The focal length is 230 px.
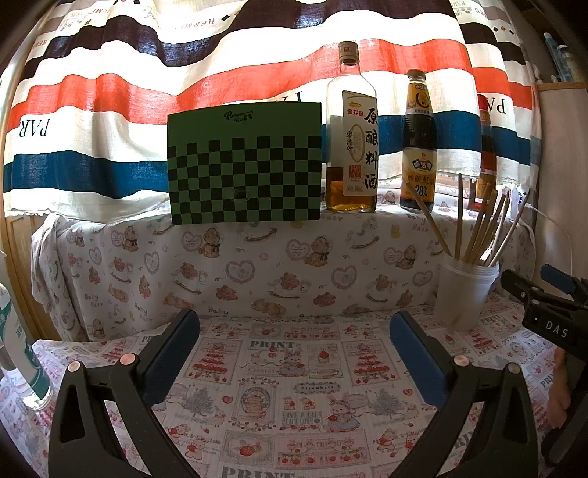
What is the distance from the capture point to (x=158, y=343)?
0.232 feet

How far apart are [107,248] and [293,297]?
0.292 m

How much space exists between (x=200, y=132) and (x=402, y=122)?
30.1 centimetres

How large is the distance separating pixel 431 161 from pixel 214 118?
30.9cm

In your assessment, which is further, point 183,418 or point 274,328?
point 274,328

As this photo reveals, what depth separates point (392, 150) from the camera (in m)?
0.315

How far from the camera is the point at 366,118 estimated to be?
247mm

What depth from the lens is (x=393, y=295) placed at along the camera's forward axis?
0.307m

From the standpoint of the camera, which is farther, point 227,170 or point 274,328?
point 274,328

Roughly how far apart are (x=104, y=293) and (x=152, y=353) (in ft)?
1.155

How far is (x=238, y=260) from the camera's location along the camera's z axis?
0.270 meters

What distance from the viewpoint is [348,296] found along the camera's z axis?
298 mm

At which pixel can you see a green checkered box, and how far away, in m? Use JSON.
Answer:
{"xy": [244, 164], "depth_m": 0.222}

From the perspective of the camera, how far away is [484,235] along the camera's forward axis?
19.5 centimetres

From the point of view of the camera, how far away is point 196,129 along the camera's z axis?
0.670ft

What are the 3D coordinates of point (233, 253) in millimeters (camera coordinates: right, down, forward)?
(-72, 10, 267)

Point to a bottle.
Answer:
(18,349)

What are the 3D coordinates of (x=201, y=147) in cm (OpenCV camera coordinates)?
(-9.8, -10.5, 21.2)

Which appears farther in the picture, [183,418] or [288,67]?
[288,67]
